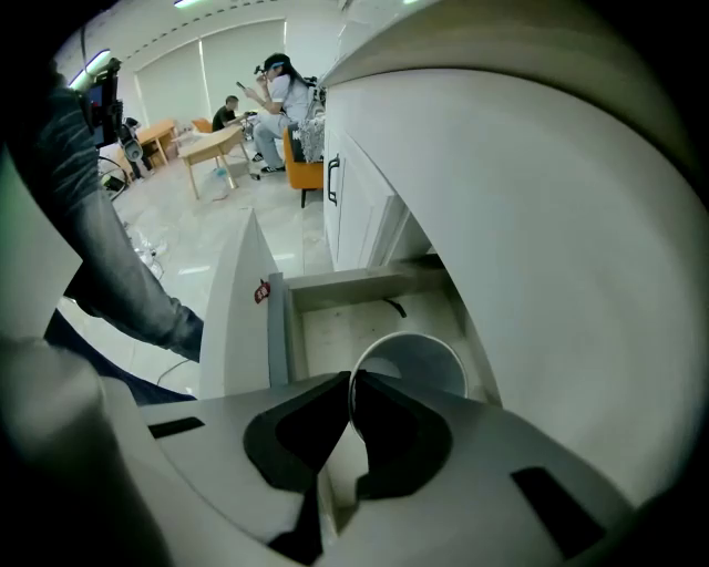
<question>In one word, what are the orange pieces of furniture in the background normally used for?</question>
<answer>Sitting</answer>
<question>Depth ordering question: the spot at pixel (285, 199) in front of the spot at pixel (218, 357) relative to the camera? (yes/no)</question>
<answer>No.</answer>
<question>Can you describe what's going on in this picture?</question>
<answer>A gripper with black fingertips is holding the rim of a pale, round, cup-like container over an open drawer in a white cabinet. Behind it is a bright room with a shiny floor, wooden tables and orange chairs. Two people are sitting in the background, and part of another person in dark clothing is close by on the left.</answer>
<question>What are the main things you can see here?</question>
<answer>I can see a gripper, a pale cup-like container, an open drawer, white cabinets, wooden tables, orange chairs and some people.</answer>
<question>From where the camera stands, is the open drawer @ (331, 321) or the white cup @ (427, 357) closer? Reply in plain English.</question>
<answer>Measured from the camera, the closer of the open drawer @ (331, 321) and the white cup @ (427, 357) is the white cup.</answer>
